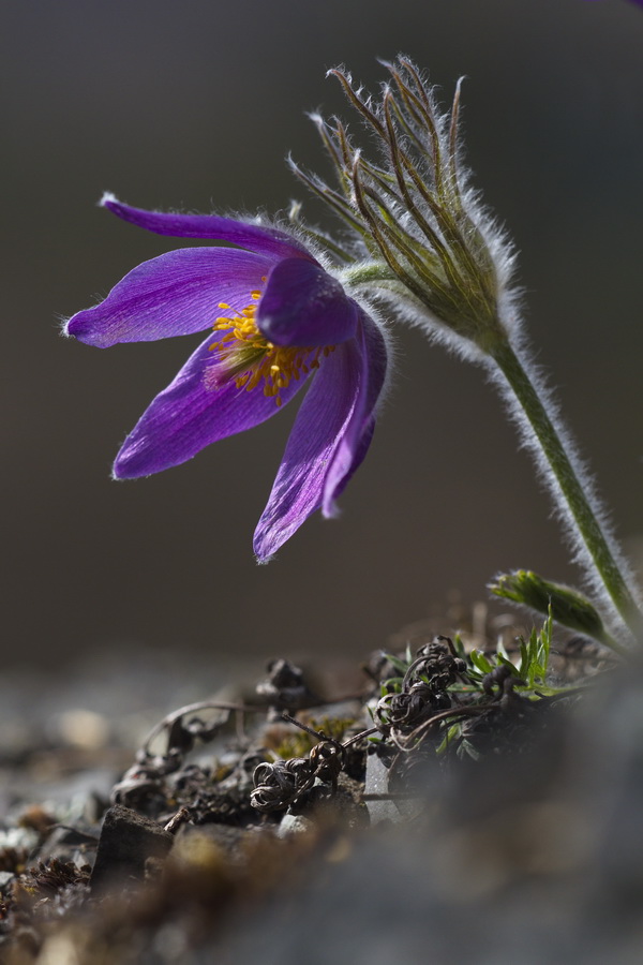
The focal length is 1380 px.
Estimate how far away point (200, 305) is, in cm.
20.7
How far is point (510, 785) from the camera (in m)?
0.136
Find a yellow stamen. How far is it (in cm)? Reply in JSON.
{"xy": [259, 353], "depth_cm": 20.9}
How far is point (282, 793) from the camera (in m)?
0.175
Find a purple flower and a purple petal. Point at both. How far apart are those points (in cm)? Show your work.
Purple flower: at (248, 356), depth ≈ 20.9 cm
Purple petal: at (325, 436), depth ≈ 20.0 cm
Difference across the image ≈ 1.7 cm
Depth difference = 20.9 − 20.0 = 0.9 cm
Straight-line distance = √(difference across the image² + depth difference²) = √(1.7² + 0.9²) = 1.9 cm
